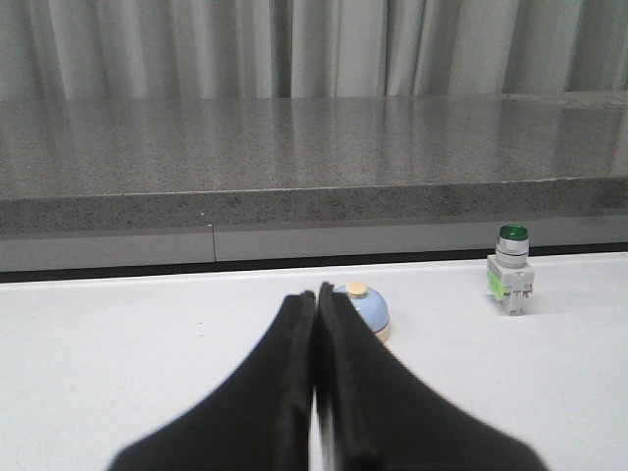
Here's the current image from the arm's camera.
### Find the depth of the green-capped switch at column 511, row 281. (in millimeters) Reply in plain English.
Measured from the camera, the green-capped switch at column 511, row 281 is 446 mm away.

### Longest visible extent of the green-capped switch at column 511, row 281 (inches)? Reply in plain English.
Based on the photo, the length of the green-capped switch at column 511, row 281 is estimated at 3.4 in.

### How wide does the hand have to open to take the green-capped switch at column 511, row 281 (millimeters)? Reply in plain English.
The breadth of the green-capped switch at column 511, row 281 is about 41 mm.

